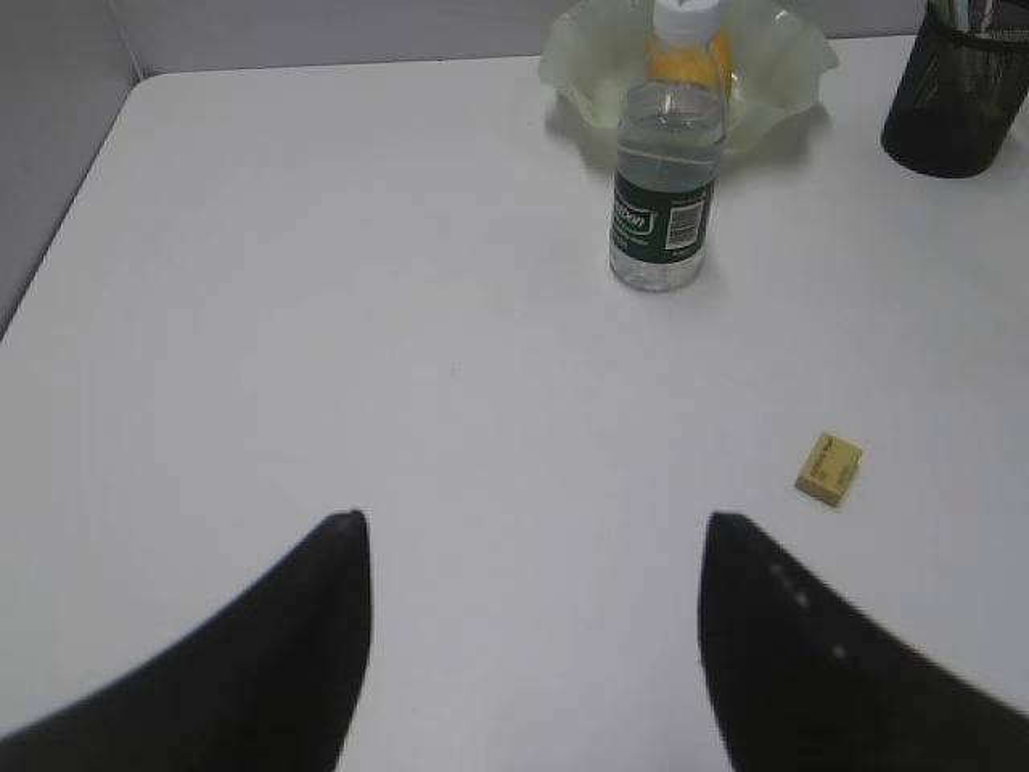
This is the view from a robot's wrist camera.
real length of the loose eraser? About 3.4 centimetres.
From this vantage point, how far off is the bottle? About 44.0 centimetres.
